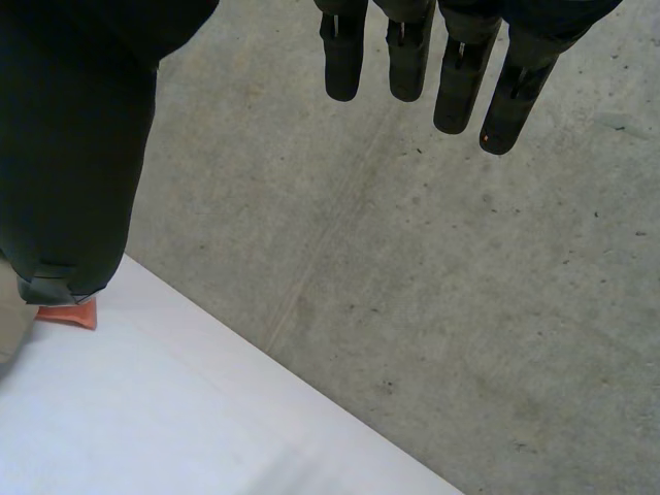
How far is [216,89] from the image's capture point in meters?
0.781

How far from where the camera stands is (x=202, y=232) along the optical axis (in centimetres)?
77.6

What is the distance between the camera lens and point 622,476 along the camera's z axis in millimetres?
534

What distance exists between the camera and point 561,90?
1.897 feet

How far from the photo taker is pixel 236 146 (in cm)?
75.9

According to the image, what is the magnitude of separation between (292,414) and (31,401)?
314mm

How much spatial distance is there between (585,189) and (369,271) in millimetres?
331

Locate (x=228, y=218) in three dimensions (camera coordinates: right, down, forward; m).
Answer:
(-0.183, -0.049, 0.758)

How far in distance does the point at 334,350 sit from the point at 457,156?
0.368 meters

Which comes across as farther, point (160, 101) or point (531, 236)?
point (160, 101)

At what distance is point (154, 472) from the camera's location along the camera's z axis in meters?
0.364

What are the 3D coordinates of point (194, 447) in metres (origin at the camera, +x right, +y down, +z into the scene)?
(-0.137, 0.210, 0.418)

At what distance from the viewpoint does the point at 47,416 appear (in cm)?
36.8

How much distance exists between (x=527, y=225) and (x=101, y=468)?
584mm

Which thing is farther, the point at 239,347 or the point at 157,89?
the point at 157,89

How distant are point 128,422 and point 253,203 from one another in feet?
1.396

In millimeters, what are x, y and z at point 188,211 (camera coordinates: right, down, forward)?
(-269, -63, 790)

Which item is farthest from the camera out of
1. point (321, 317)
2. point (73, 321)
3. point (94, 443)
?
point (321, 317)

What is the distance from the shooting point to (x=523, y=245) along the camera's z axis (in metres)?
0.587

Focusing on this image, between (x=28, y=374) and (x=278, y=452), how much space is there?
27.8 cm

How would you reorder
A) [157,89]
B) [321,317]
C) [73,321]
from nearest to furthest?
[73,321] < [321,317] < [157,89]

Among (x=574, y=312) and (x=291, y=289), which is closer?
(x=574, y=312)

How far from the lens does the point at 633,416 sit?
0.533 metres
